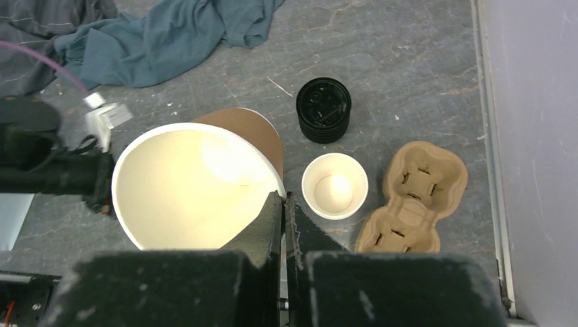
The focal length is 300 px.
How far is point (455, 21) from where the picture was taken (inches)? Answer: About 22.6 inches from the camera.
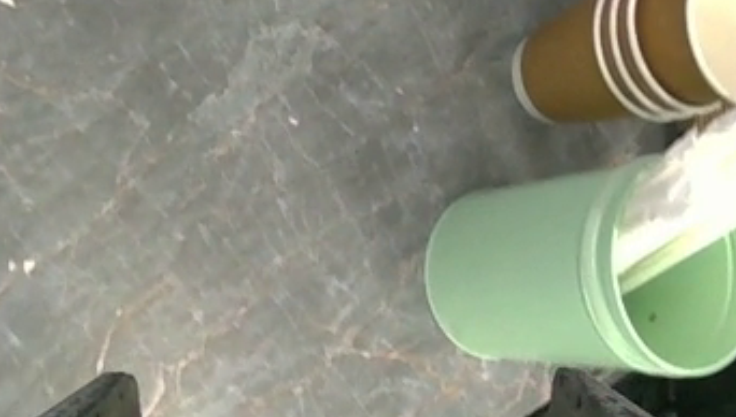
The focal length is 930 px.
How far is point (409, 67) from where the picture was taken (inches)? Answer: About 22.1 inches from the camera.
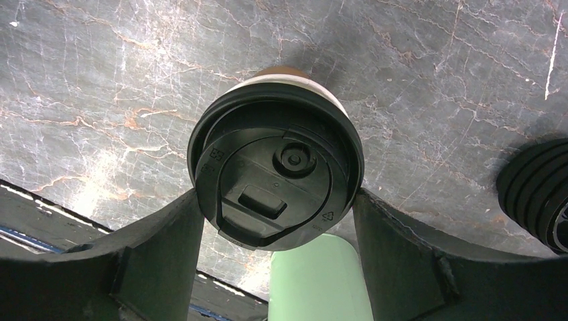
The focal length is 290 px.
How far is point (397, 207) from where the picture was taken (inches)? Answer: About 12.0 inches from the camera.
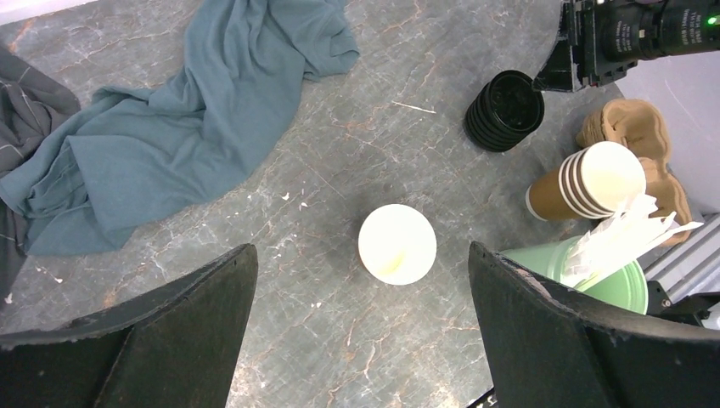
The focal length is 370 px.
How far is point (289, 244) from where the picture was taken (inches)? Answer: About 18.4 inches from the camera.
